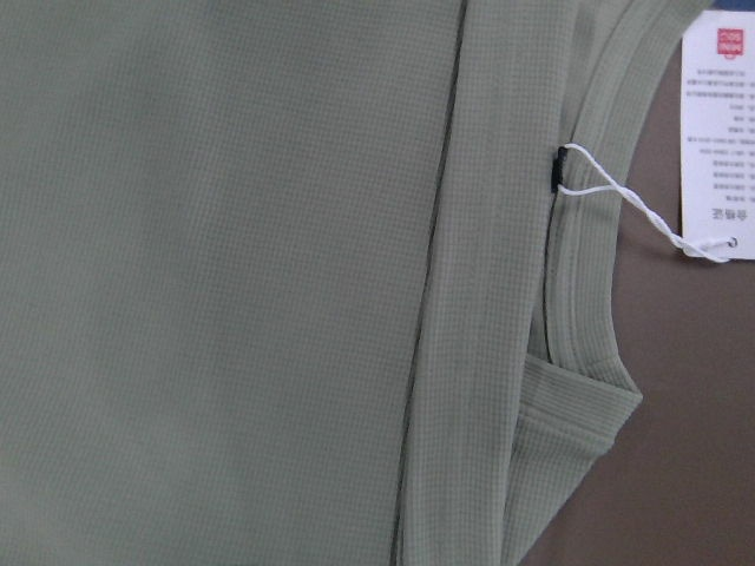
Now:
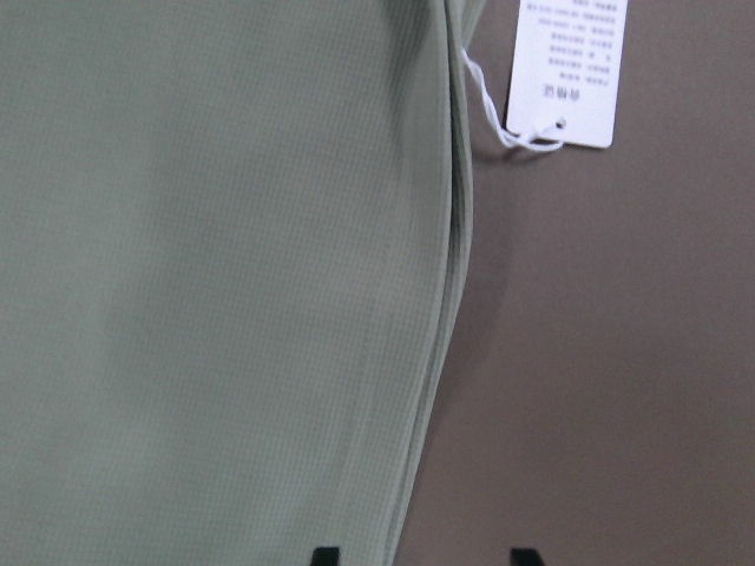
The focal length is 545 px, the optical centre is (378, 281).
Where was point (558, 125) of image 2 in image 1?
[729, 244]
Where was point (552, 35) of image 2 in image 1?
[714, 163]
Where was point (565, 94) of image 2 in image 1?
[733, 215]
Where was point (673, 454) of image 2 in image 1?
out of view
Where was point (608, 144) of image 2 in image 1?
out of view
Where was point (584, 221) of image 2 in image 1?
out of view
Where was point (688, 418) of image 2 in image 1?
out of view
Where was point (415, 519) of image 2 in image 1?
out of view
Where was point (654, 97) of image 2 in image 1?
out of view
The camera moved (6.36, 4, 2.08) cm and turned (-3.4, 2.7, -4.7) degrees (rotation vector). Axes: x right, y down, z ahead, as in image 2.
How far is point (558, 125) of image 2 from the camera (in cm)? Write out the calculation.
Same point in image 1: (729, 244)
Lens distortion: small
Corrected for the turn = (729, 244) rotated by (3.4, -2.7, 4.7) degrees = (698, 240)
Parallax in x = 698 − 558 = 140 px
Pixels from centre = 698 − 378 = 320 px
Depth = (focal length × move right − pixels from centre × move ahead) / parallax = (545 × 6.36 − 320 × 2.08) / 140 = (3466.2 − 665.6) / 140 = 2800.6 / 140 = 20.0 cm
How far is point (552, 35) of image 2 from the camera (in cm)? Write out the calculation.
Same point in image 1: (714, 163)
Lens distortion: small
Corrected for the turn = (714, 163) rotated by (3.4, -2.7, 4.7) degrees = (693, 159)
Parallax in x = 693 − 552 = 141 px
Pixels from centre = 693 − 378 = 315 px
Depth = (focal length × move right − pixels from centre × move ahead) / parallax = (545 × 6.36 − 315 × 2.08) / 141 = (3466.2 − 655.2) / 141 = 2811 / 141 = 19.9 cm
